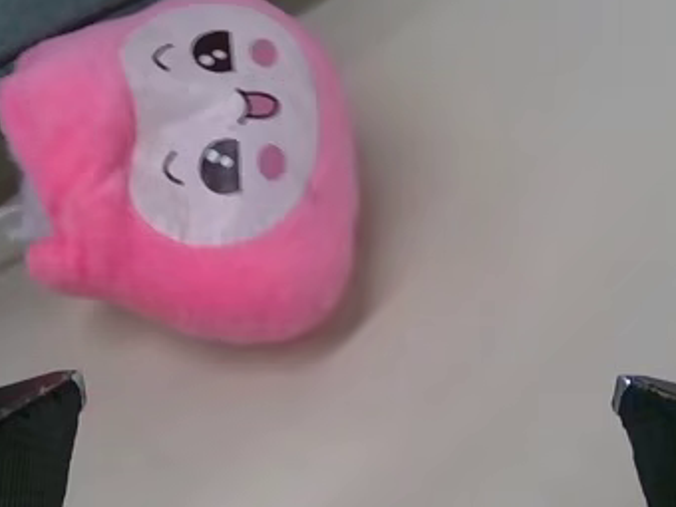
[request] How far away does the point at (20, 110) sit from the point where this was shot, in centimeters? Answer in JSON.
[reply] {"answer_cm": 16.6}
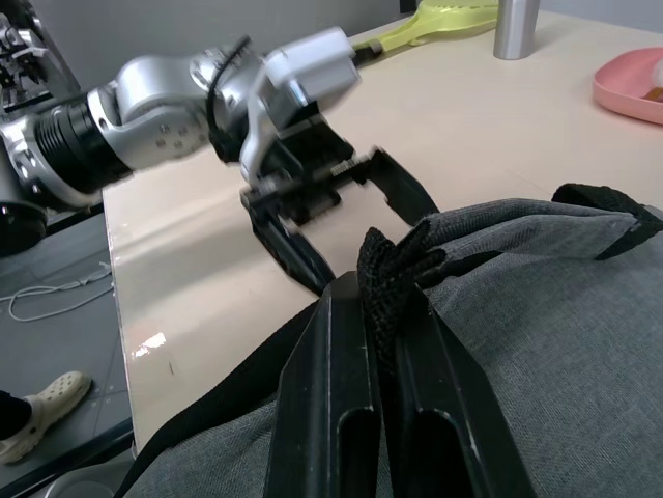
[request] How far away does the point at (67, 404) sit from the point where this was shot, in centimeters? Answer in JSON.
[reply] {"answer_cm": 104.3}
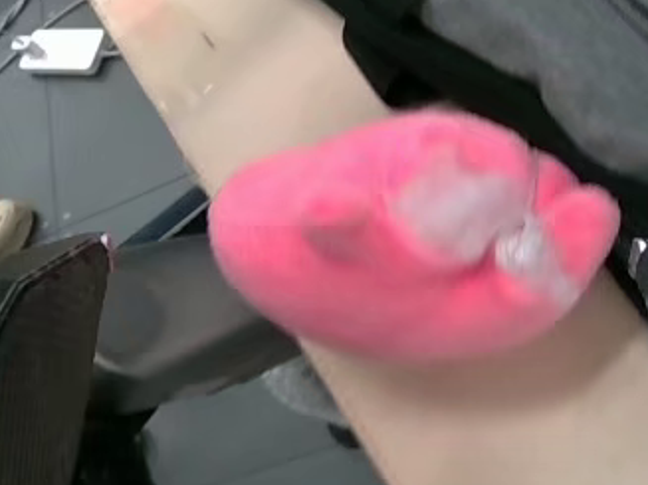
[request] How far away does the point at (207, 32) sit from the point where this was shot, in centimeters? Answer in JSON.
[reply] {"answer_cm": 26.5}
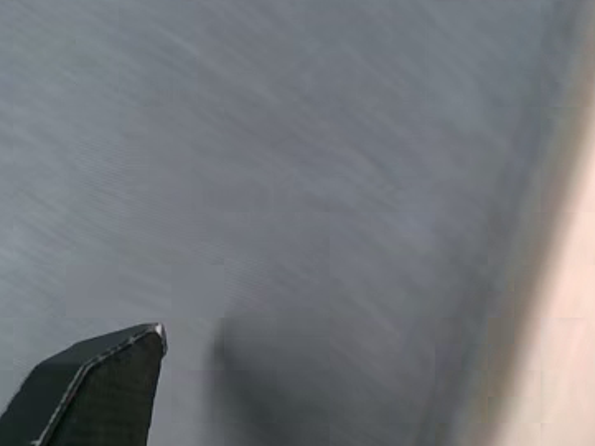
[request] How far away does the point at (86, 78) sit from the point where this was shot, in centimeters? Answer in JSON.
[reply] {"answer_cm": 13.4}
